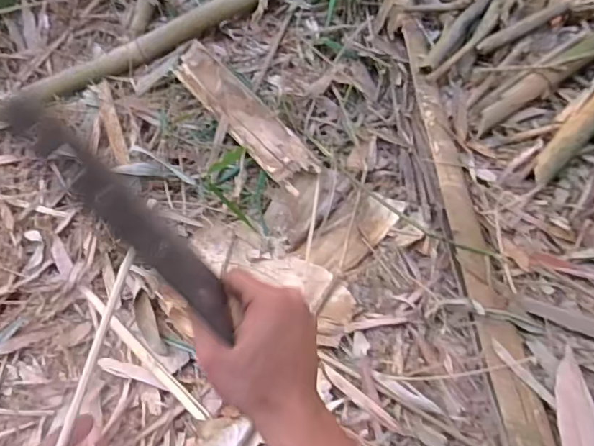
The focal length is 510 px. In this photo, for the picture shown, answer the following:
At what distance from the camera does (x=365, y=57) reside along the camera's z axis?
1208 millimetres

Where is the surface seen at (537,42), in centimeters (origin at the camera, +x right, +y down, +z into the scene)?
(54.9, -42.5, 124.4)

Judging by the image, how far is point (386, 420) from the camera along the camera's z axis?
0.808 meters

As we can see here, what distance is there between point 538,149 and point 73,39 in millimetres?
1175

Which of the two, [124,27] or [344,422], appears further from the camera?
[124,27]

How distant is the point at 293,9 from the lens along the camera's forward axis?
4.285ft

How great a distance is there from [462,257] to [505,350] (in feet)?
0.556

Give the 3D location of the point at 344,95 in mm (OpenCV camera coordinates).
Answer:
(104, -300, 1191)

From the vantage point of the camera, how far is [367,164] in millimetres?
1092

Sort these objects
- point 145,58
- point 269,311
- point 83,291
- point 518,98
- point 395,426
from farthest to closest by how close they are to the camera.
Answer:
point 145,58 → point 518,98 → point 83,291 → point 395,426 → point 269,311

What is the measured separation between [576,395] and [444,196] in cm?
36.5

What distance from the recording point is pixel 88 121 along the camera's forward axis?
3.798 ft

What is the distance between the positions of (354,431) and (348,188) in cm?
48.0

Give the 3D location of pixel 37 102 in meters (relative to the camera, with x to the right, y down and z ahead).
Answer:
(-0.657, -0.305, 1.184)

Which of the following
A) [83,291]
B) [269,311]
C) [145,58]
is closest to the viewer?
[269,311]

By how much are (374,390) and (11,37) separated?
129.8 cm

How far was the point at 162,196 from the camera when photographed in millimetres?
1068

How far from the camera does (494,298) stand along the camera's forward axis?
0.863 m

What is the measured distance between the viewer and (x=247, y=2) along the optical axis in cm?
130.7

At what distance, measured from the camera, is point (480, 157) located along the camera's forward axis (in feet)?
3.498

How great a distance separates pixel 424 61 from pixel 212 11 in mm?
565

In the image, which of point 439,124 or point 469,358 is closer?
point 469,358
